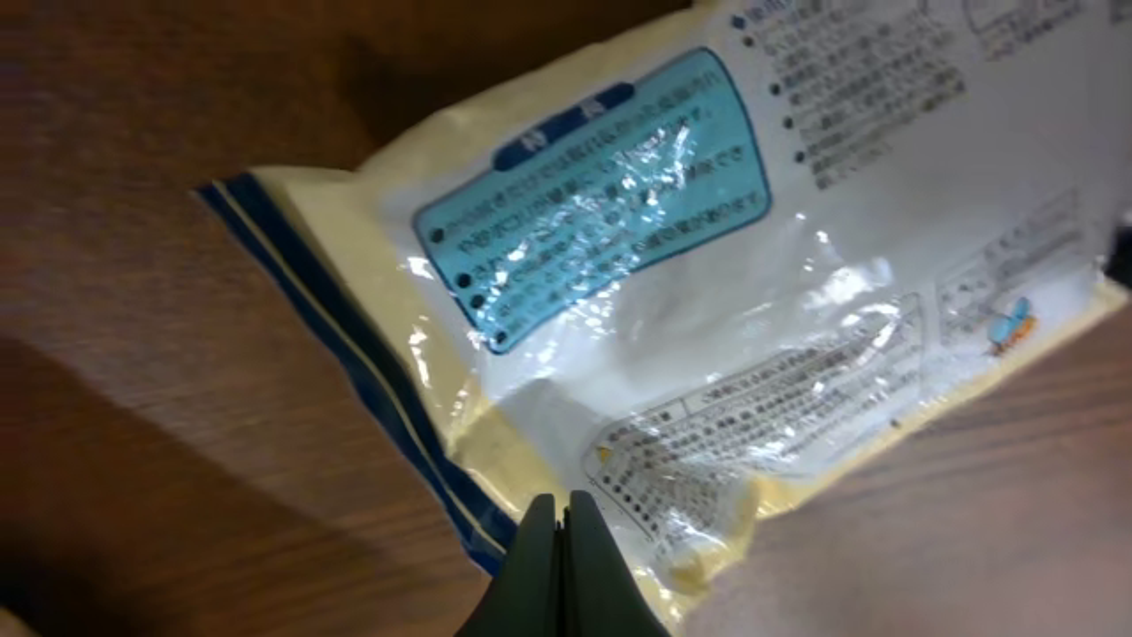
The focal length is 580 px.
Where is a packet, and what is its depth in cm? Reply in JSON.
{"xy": [701, 257], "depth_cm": 10.8}
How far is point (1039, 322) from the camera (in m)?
0.139
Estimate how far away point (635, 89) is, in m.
0.096
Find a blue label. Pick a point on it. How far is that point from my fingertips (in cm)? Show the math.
Where the fingertips would meet: pixel (561, 523), depth ≈ 9.5 cm
Blue label: pixel (630, 179), depth ≈ 9.9 cm
Ahead = object depth - fingertip depth = 9.9 - 9.5 = 0.4 cm
Right of the fingertips ≈ 1.2 cm
Down from the fingertips ≈ -5.8 cm
Straight-line distance = √(ahead² + right² + down²) = √(0.4² + 1.2² + (-5.8)²) = 5.9 cm
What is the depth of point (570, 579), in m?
0.067
